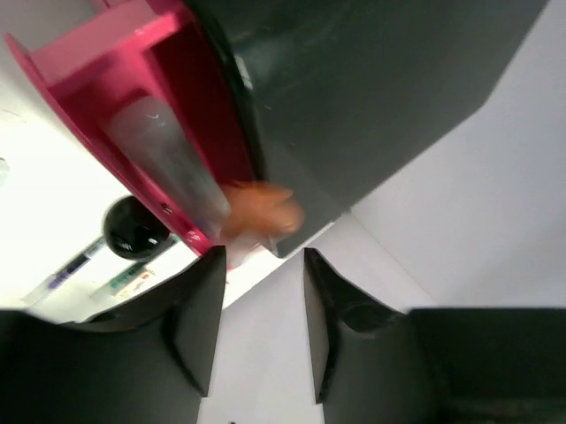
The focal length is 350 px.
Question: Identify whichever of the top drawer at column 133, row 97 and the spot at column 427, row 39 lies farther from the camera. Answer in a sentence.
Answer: In terms of distance to the camera, between the top drawer at column 133, row 97 and the spot at column 427, row 39 the larger belongs to the spot at column 427, row 39.

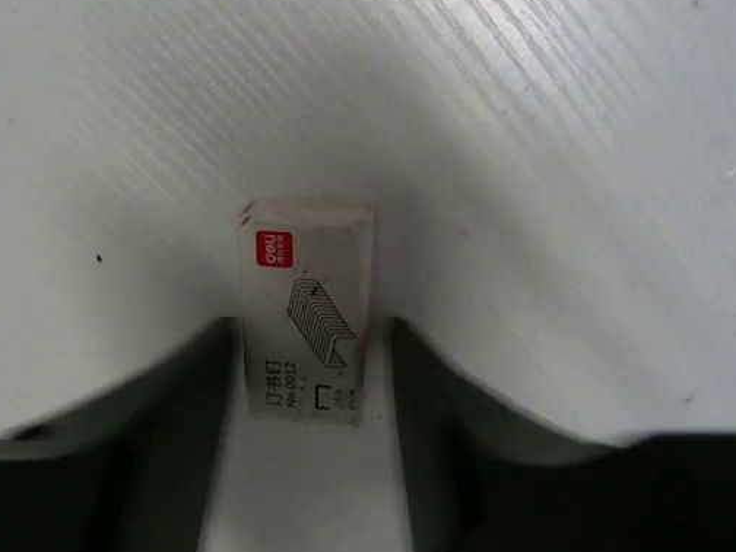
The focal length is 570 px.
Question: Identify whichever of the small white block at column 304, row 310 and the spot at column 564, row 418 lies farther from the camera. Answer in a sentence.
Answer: In terms of distance to the camera, between the small white block at column 304, row 310 and the spot at column 564, row 418 the larger belongs to the spot at column 564, row 418.

